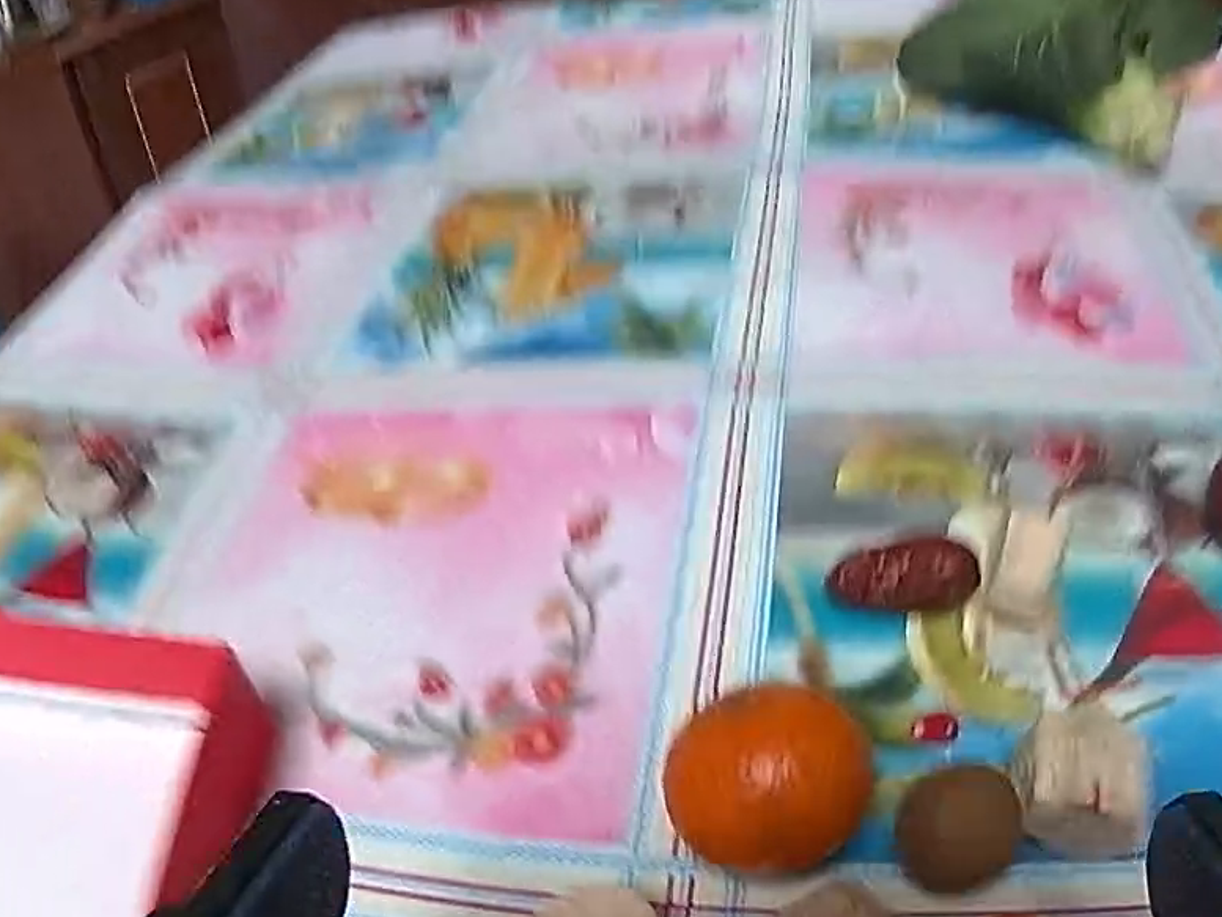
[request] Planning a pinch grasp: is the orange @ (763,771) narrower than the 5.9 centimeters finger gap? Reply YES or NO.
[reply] YES
